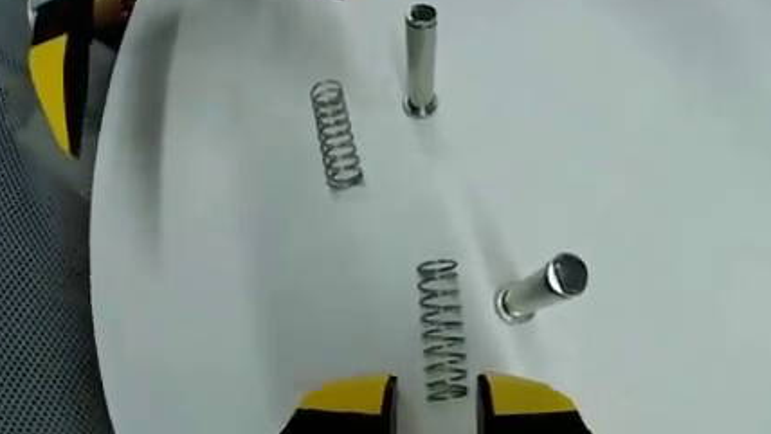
**One statement says the pin is right of the image centre; another says it is left. Which should be rejected, the second or the first?**
The second.

**Which way should the camera pan to bring the pin to the middle of the frame: left or right?**
Right.

